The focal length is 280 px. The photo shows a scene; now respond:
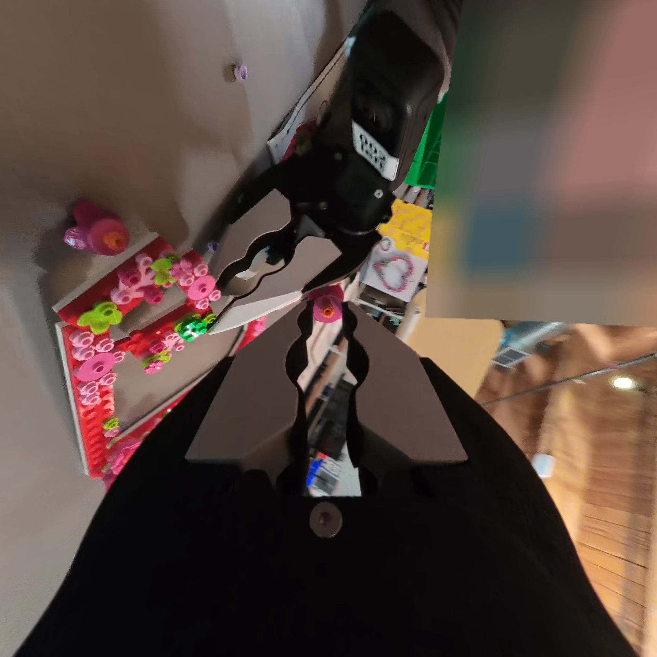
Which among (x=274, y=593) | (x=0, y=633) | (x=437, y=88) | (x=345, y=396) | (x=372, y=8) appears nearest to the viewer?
(x=274, y=593)

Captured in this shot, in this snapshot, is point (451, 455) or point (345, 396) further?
point (345, 396)

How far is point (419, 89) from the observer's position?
0.117 metres

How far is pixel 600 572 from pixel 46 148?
13.262 ft

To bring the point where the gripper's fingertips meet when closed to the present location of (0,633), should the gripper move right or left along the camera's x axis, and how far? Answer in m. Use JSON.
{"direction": "left", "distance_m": 0.207}

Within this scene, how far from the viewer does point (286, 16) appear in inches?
6.46

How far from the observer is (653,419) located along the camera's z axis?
2590mm

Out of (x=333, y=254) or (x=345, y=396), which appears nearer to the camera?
(x=333, y=254)

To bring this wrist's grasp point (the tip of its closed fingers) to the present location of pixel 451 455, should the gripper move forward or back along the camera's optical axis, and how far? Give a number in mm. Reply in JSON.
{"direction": "back", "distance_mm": 89}

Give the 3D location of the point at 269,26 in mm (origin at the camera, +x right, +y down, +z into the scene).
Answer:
(-33, -173, 157)

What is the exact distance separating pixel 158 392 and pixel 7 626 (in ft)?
0.537

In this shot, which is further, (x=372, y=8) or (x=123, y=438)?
(x=372, y=8)

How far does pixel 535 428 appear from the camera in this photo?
13.749 feet

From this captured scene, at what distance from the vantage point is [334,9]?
199mm

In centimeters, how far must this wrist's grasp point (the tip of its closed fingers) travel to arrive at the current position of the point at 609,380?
458.1

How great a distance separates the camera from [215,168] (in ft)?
0.547

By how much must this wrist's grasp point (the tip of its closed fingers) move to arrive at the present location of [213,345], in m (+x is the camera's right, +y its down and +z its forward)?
(-0.103, 0.029, 0.096)

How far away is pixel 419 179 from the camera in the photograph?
21.03 inches

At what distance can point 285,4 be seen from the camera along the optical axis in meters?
0.161

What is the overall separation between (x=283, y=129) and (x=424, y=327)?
1.728 feet

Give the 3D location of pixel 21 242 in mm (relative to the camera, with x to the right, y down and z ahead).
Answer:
(-115, -32, 103)

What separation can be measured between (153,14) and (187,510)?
0.570 feet

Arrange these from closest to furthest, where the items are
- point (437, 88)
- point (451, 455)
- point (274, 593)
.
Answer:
point (274, 593) < point (451, 455) < point (437, 88)

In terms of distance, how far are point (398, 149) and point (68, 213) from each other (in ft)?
0.525

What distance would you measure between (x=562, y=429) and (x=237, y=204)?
4237mm

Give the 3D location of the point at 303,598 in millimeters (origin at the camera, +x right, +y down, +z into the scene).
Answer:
(-4, 41, 41)

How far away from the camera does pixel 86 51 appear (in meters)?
0.097
